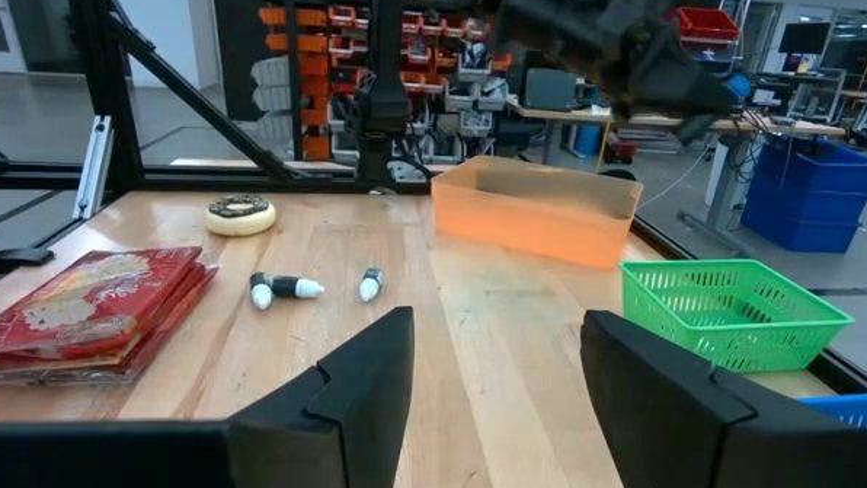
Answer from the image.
**Question:** Tell me the along-axis distance from the gripper's tips to the green basket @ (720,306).
**Answer:** Approximately 32.4 cm

**Question:** Tell me the along-axis distance from the gripper's tips to the white cap @ (310,287).
**Answer:** Approximately 31.2 cm

**Question:** Tell me the along-axis distance from the gripper's tips to the red packet @ (90,306).
**Answer:** Approximately 20.9 cm

